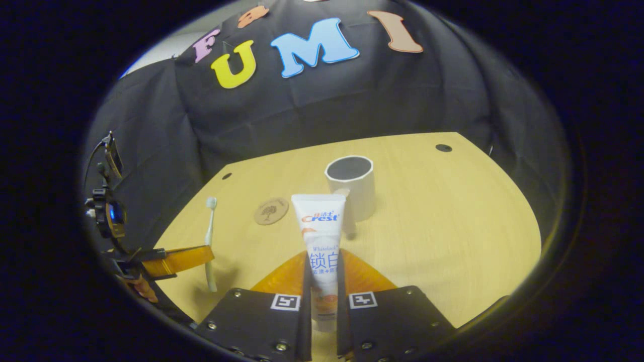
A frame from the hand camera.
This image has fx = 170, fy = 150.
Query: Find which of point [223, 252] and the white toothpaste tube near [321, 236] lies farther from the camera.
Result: Point [223, 252].
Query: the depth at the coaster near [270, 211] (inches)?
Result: About 13.9 in.
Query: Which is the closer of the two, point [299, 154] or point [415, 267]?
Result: Point [415, 267].
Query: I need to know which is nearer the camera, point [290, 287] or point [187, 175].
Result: Point [290, 287].
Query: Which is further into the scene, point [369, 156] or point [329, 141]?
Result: Point [329, 141].
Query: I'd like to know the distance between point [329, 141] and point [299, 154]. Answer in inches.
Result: About 6.4 in.
